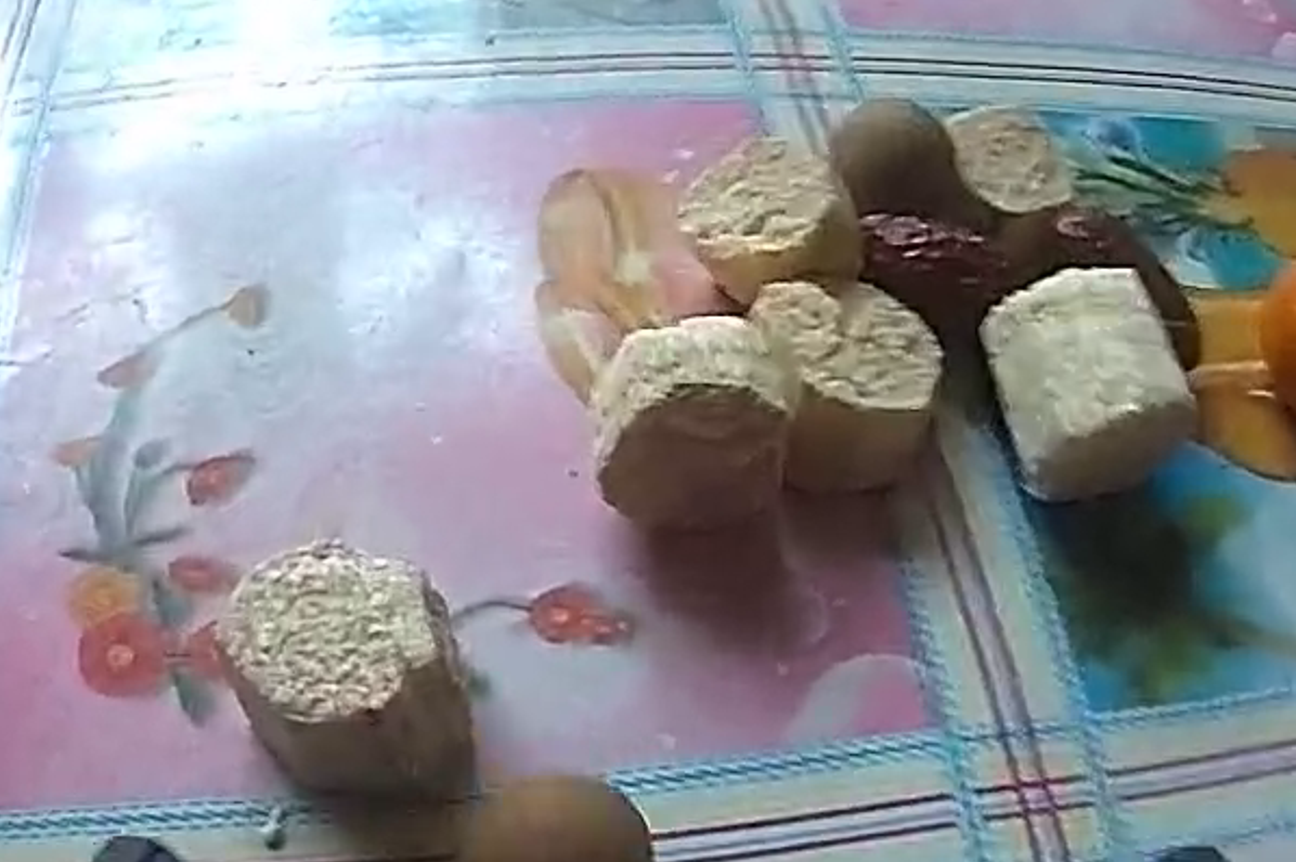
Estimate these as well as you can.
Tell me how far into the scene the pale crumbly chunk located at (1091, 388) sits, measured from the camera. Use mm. Approximately 177 millimeters.
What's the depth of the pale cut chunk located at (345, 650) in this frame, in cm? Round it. I'd estimate 15 centimeters.
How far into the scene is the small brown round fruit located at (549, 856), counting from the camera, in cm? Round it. Looks like 14 centimeters.
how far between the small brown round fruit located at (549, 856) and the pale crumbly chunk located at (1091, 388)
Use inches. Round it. roughly 4 inches
